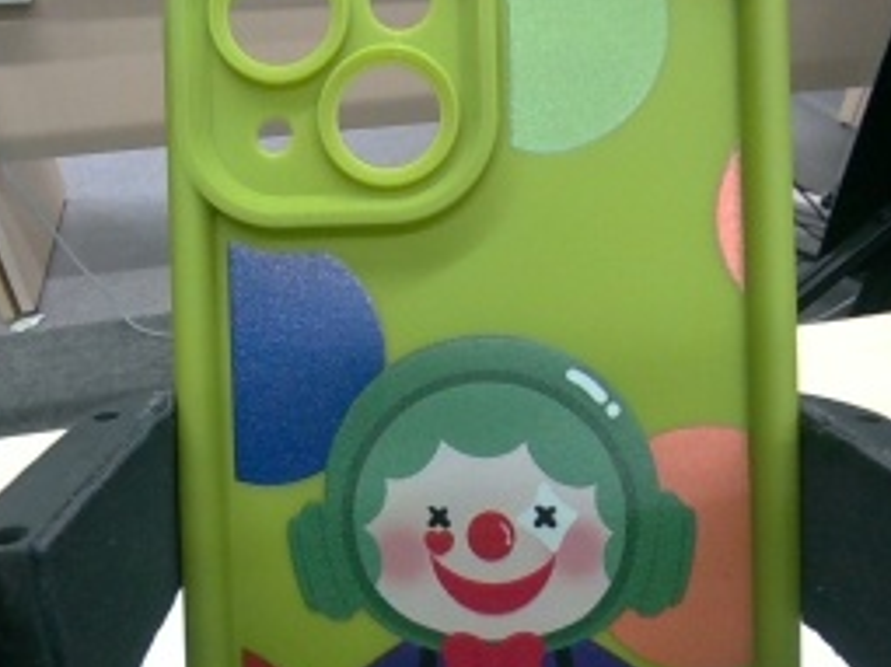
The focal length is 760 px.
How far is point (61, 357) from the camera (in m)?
1.454
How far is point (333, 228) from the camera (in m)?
0.089
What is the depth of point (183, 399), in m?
0.089
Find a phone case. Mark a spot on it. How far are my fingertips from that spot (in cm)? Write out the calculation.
Where the fingertips would meet: at (476, 432), depth: about 11.4 cm
Phone case: at (480, 284), depth: about 8.9 cm
Forward = object depth - fingertip depth = 8.9 - 11.4 = -2.5 cm
Right of the fingertips: about -0.2 cm
Down from the fingertips: about -1.9 cm
Total distance = sqrt(forward^2 + right^2 + down^2) = sqrt((-2.5)^2 + (-0.2)^2 + (-1.9)^2) = 3.1 cm
